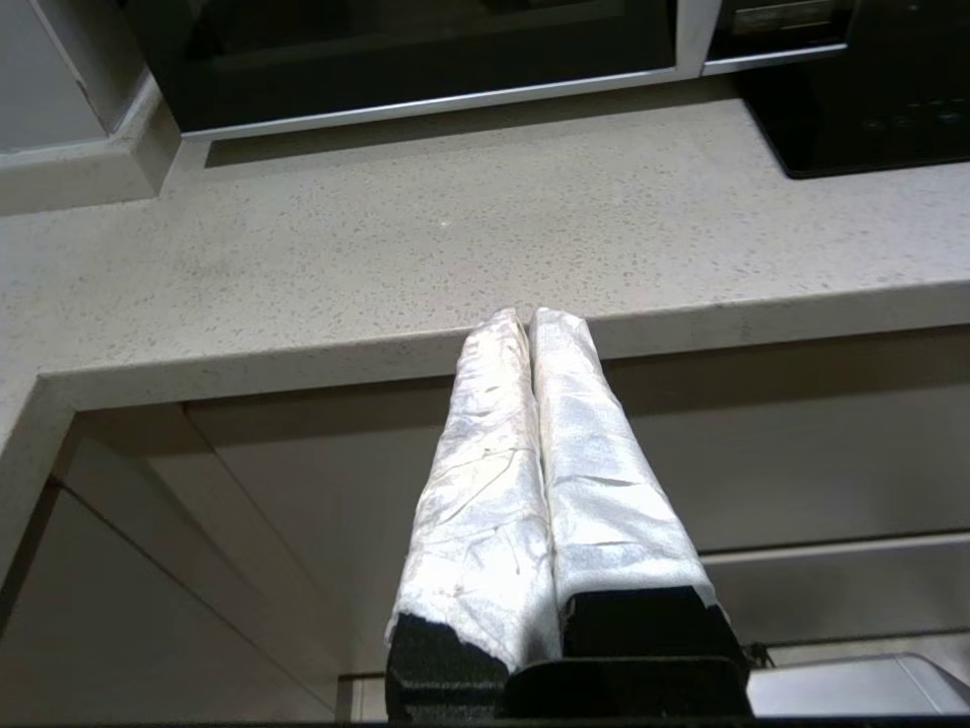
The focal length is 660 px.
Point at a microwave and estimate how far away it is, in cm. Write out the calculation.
Location: (270, 67)
Edge pixels: (150, 69), (743, 69)
Apparent span = 743 - 150 = 593 px
Real span ≈ 41.1 cm
Depth = focal length · real span / apparent span = 660 · 41.1 / 593 = 45.7 cm
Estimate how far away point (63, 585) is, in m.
0.42
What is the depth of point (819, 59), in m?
0.50
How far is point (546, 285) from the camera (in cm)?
39.1
